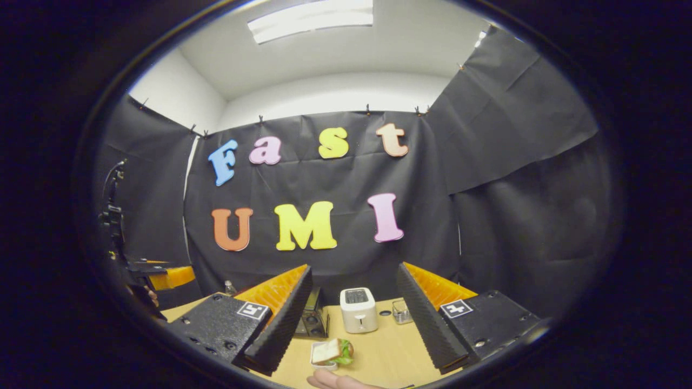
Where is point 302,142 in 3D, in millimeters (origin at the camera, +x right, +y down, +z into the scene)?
(-318, -435, 1124)

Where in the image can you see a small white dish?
[327,367]

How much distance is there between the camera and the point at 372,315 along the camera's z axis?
1.704 ft

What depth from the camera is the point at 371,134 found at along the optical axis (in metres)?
1.166

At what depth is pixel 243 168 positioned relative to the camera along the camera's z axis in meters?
1.068

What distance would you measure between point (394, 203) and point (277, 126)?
1041mm

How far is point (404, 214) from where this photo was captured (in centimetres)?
102.2

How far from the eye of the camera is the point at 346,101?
1593mm

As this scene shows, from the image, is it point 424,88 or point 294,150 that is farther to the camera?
point 424,88

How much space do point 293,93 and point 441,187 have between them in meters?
1.988

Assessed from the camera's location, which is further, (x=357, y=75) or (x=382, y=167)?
(x=357, y=75)

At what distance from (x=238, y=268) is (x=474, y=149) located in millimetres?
1646

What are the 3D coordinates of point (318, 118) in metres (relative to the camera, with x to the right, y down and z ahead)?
(-0.225, -0.674, 1.163)

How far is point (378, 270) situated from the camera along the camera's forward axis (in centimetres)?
94.6

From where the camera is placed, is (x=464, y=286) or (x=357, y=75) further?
(x=357, y=75)

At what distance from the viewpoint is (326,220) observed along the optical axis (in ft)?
3.379

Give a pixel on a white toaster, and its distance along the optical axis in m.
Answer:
(358,309), 0.523 m

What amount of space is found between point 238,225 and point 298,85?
1.985 metres

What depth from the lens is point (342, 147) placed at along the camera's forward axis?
1.130 meters

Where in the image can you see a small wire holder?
[401,310]
